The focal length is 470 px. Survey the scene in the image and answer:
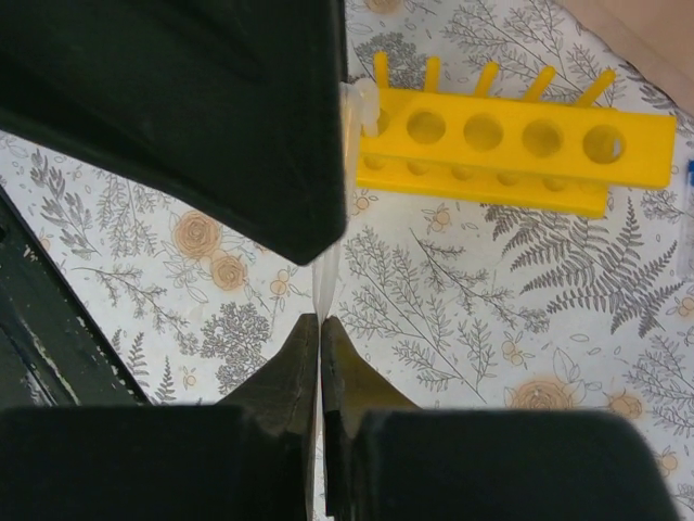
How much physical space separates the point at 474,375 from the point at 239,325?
0.18 m

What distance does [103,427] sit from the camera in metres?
0.03

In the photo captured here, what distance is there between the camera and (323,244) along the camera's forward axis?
0.09 metres

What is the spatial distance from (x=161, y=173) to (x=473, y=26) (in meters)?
0.36

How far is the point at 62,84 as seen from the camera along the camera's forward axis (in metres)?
0.06

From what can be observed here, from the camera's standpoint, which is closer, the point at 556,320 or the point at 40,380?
the point at 556,320

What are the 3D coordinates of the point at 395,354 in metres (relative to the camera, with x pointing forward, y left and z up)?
(0.352, -0.035, -0.070)

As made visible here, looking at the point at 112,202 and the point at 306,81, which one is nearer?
the point at 306,81

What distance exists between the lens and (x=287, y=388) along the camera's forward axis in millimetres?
85

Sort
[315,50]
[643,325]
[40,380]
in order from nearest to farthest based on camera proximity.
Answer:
[315,50] < [643,325] < [40,380]

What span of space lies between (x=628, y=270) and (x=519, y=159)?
0.473 feet

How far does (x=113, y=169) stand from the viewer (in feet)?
0.21

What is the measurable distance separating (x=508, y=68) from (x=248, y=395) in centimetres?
35.3

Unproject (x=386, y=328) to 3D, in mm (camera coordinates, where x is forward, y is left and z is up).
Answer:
(354, -29, -51)

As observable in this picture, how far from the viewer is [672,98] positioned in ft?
1.11

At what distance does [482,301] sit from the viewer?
0.35 meters

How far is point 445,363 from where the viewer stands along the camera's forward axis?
348 mm
